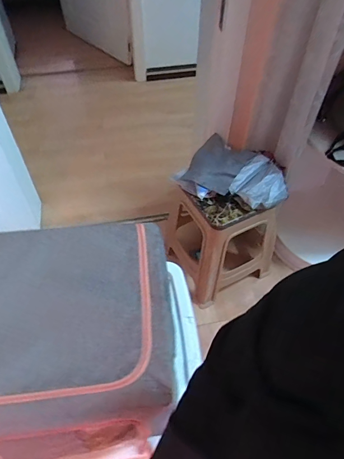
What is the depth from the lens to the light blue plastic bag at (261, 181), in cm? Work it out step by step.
Edges: (242, 167), (284, 199)
Physical span across the view ~ 18.4 cm
Span in the image = sqrt((284 - 242)**2 + (199 - 167)**2) = 53 px
Focal length ~ 350 px
Distance = focal length * physical span / span in the image = 350 * 18.4 / 53 = 121.5 cm
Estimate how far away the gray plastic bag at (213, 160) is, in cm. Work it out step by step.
Edges: (217, 134), (188, 182)
Physical span across the view ~ 20.0 cm
Span in the image = sqrt((217 - 188)**2 + (182 - 134)**2) = 56 px
Distance = focal length * physical span / span in the image = 350 * 20.0 / 56 = 125.0 cm
